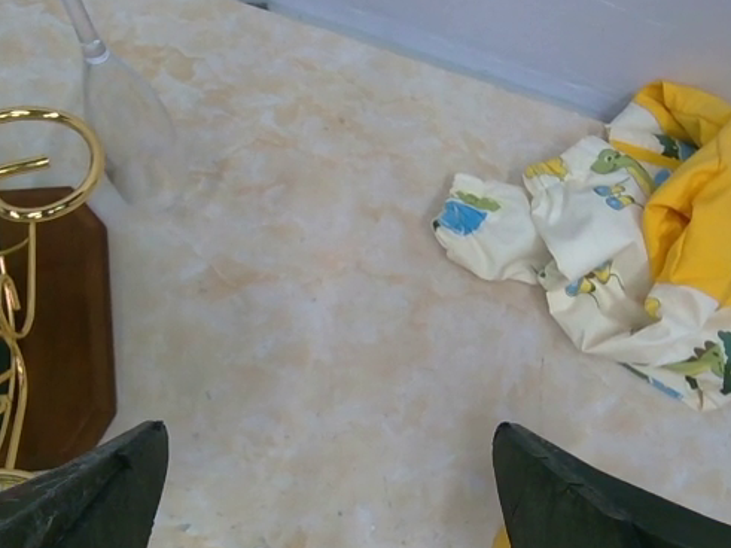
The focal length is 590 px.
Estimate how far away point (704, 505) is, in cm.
46.6
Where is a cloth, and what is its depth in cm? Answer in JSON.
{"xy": [667, 236], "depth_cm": 42.6}
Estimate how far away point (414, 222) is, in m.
0.488
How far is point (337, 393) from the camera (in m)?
0.452
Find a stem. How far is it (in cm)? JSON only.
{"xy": [96, 49], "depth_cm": 30.0}
